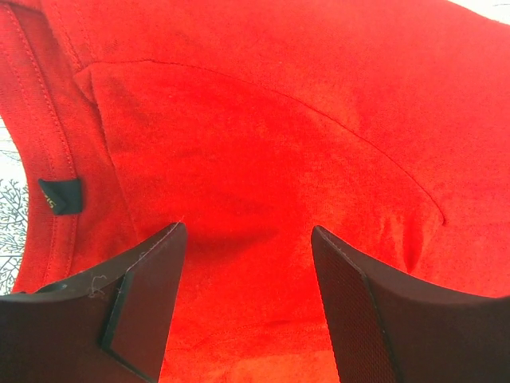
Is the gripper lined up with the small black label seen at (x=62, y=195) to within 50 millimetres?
No
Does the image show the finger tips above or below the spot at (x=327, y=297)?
Above
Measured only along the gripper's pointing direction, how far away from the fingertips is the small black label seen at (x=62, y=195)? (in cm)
1.0
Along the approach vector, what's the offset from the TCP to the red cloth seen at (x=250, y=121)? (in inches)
1.6
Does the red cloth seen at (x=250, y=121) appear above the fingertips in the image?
Yes
